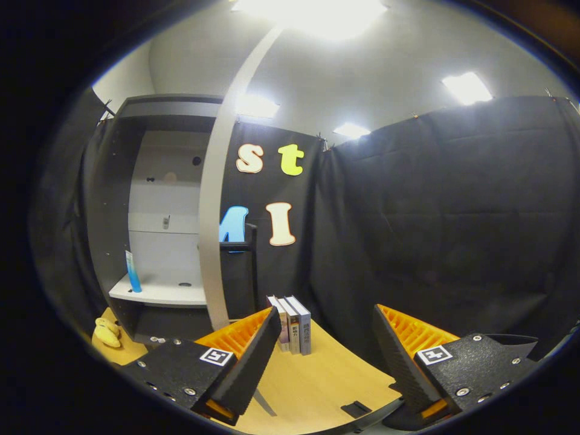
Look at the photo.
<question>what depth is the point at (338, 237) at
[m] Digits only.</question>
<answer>1.266</answer>
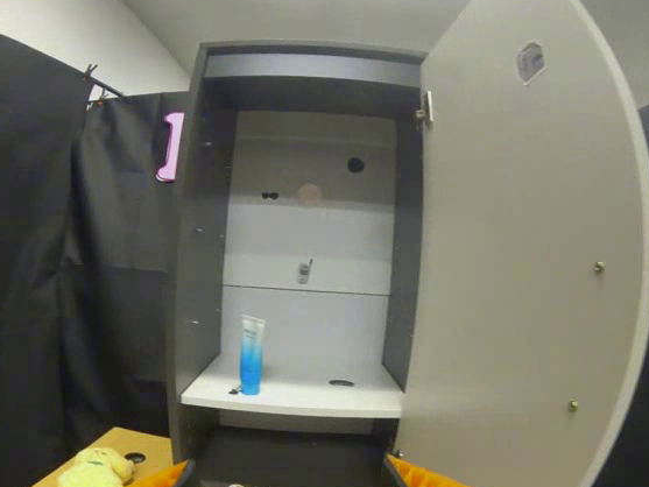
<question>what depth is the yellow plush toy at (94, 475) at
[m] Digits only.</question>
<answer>0.447</answer>
